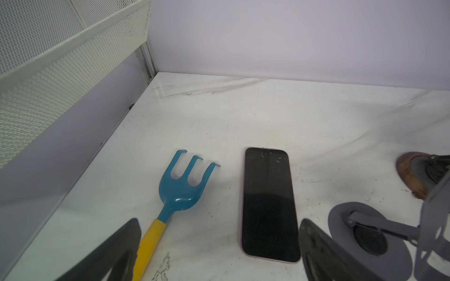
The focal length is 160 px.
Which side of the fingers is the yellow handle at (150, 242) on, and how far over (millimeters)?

83 millimeters to the left.

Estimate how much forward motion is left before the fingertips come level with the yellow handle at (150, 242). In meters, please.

0.050 meters.

